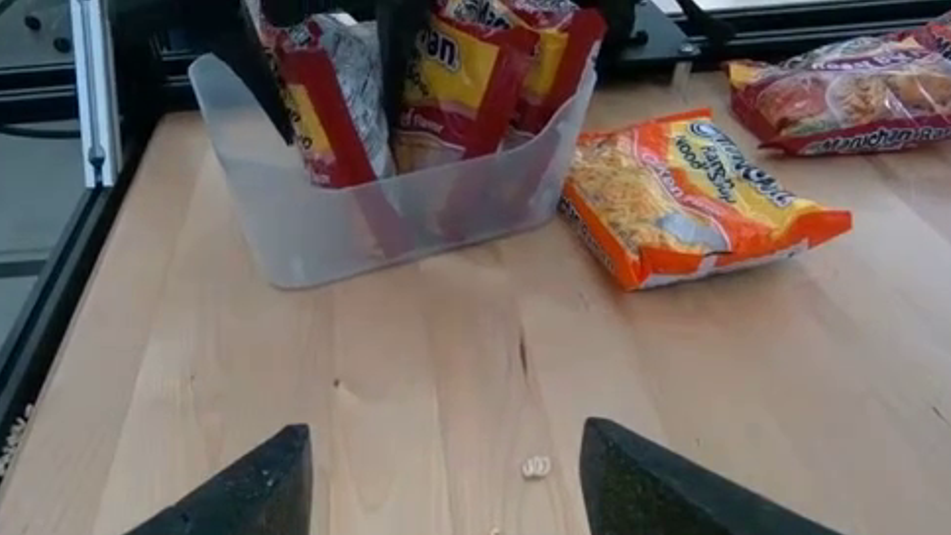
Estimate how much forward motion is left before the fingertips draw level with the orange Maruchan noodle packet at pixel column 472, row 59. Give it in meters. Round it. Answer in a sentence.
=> The gripper's remaining advance to be level with the orange Maruchan noodle packet at pixel column 472, row 59 is 0.24 meters.
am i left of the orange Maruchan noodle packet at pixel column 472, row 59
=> yep
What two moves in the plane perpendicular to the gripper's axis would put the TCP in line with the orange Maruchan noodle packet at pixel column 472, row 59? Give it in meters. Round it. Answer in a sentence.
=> The alignment correction needed for the orange Maruchan noodle packet at pixel column 472, row 59 in the gripper frame is 0.03 meters to the right and 0.08 meters up.
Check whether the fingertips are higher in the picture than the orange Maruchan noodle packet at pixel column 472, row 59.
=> Nope.
